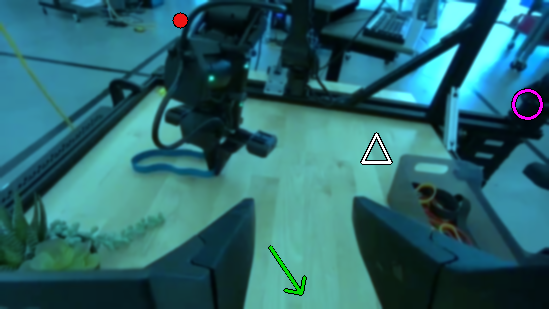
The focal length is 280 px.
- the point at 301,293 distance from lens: 13.5 inches
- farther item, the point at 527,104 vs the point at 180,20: the point at 180,20
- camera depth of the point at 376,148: 23.9 inches
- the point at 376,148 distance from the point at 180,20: 177.0 inches
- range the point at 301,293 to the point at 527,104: 29.8 inches
